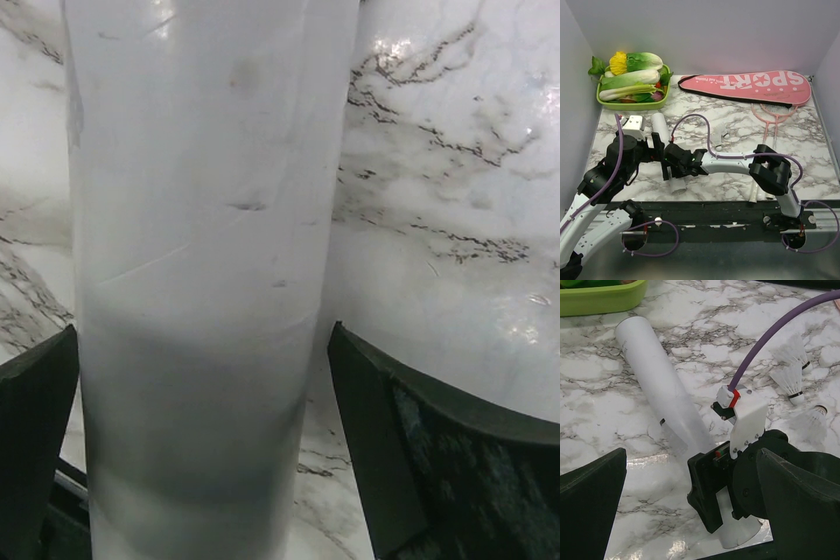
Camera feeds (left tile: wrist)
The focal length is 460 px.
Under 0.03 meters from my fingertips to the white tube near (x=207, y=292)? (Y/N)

N

